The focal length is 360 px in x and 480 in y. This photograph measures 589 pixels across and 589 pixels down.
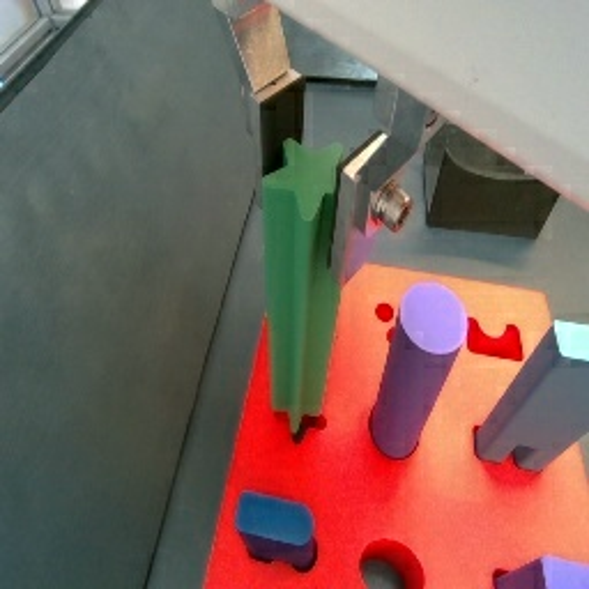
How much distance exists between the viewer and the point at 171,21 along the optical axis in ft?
1.338

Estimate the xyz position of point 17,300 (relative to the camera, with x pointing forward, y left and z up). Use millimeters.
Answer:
(239, 181, -2)

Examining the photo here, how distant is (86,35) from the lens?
32.6cm

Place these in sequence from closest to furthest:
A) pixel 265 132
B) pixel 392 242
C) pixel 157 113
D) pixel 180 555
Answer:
pixel 265 132
pixel 180 555
pixel 157 113
pixel 392 242

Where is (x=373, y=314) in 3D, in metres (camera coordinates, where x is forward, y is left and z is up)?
(0.299, -0.072, -0.011)

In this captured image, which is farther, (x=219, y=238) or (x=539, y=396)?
(x=219, y=238)

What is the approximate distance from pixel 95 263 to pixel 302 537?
219mm

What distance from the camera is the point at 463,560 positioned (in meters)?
0.212

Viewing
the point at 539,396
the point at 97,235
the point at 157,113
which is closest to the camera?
the point at 539,396

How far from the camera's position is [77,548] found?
23.0 centimetres

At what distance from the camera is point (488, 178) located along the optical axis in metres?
0.361

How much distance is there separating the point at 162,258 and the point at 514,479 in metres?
0.302

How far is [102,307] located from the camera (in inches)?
10.96

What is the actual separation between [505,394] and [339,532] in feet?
0.386

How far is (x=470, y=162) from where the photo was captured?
0.443m

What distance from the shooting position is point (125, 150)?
1.071ft

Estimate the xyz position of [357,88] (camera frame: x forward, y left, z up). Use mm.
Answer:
(562, -110, 245)

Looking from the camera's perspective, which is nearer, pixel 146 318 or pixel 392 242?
pixel 146 318

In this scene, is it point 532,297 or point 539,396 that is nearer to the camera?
point 539,396

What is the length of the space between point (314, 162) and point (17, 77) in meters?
0.295

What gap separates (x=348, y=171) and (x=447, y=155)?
0.295 metres

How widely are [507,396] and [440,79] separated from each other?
0.185m

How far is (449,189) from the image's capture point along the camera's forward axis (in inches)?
14.95
